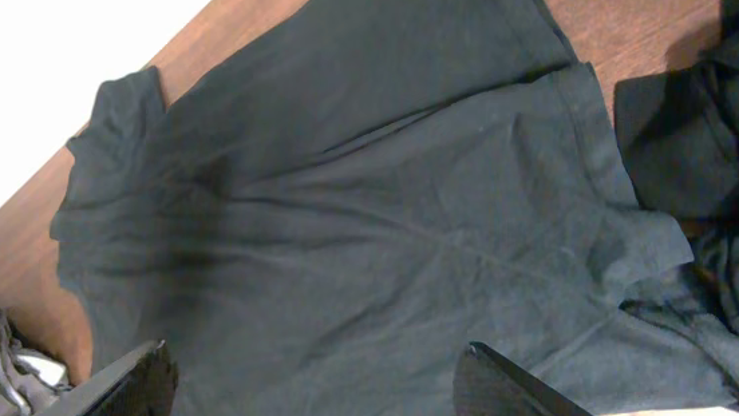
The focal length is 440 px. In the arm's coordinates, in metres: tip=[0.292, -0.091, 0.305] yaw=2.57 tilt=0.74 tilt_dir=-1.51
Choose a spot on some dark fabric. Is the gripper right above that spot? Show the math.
Dark fabric: at (366, 210)
Going straight down, the gripper lands at: (492, 292)
Error right in the image ~ -0.115 m
Error up in the image ~ 0.077 m
Image right, in the arm's axes = (cos(yaw), sin(yaw)) = (cos(2.57), sin(2.57)) = (-0.841, 0.541)
Image up, in the arm's axes = (-sin(yaw), cos(yaw)) = (-0.541, -0.841)
Move = error right * image right + error up * image up = -0.115 * (-0.841, 0.541) + 0.077 * (-0.541, -0.841) = (0.055, -0.127) m
Goal = tip + move = (0.292, -0.091) + (0.055, -0.127) = (0.347, -0.218) m
Distance to move = sqrt(0.055**2 + (-0.127)**2) = 0.138 m
Lined up (within 0.02 m)? 0.138 >= 0.02, so no
